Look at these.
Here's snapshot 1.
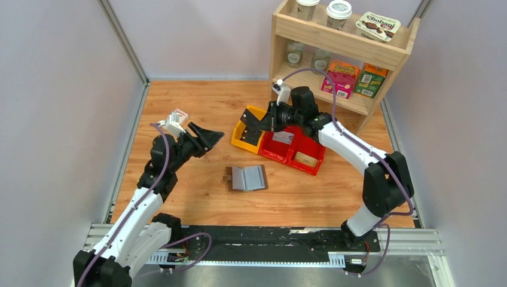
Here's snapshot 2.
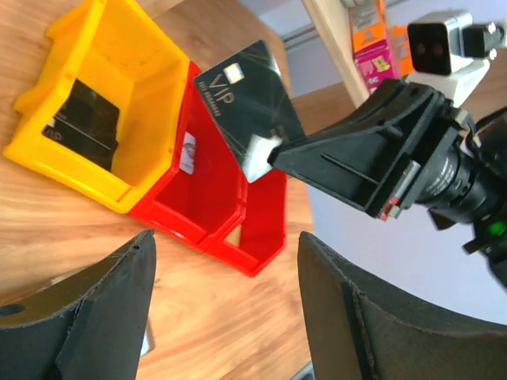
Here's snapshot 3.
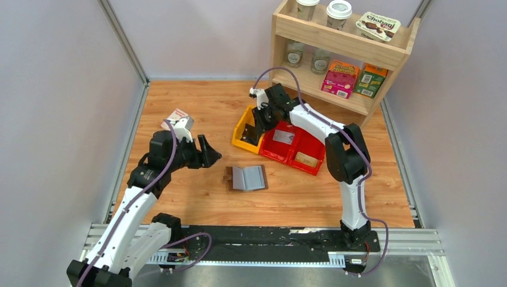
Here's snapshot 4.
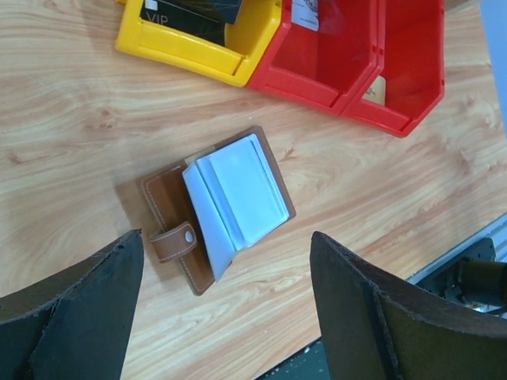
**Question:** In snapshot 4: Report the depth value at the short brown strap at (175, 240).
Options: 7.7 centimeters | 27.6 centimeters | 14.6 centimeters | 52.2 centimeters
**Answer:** 27.6 centimeters

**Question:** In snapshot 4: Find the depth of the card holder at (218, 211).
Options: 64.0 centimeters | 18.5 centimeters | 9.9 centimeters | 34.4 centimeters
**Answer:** 34.4 centimeters

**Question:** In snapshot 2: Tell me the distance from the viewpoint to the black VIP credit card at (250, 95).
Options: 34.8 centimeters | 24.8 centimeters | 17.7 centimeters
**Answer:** 24.8 centimeters

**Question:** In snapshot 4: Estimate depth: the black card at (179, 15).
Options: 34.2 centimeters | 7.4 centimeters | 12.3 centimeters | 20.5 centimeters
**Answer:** 34.2 centimeters

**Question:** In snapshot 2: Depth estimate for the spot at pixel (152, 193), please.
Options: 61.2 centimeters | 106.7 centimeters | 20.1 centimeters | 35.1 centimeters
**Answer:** 35.1 centimeters

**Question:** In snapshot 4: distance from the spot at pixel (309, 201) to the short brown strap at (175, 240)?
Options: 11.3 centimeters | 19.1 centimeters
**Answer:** 19.1 centimeters

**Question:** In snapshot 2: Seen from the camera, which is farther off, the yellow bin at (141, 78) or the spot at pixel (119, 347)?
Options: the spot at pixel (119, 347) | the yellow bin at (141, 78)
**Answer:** the yellow bin at (141, 78)

